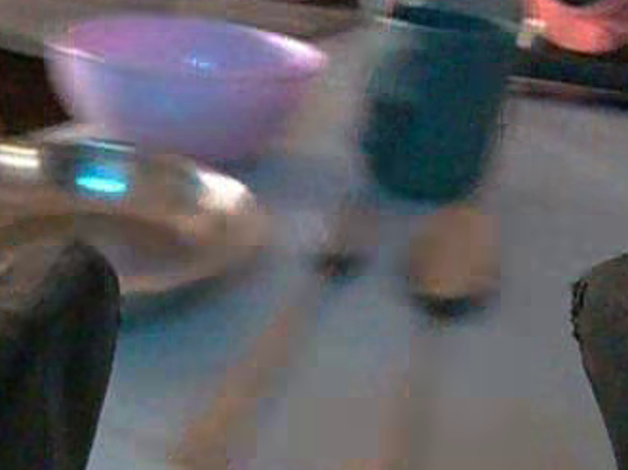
Give a pixel on a steel dish, and its distance along the optical axis in cm. (Use 'missing' if it's out of view.)
<88, 214>, 33.0 cm
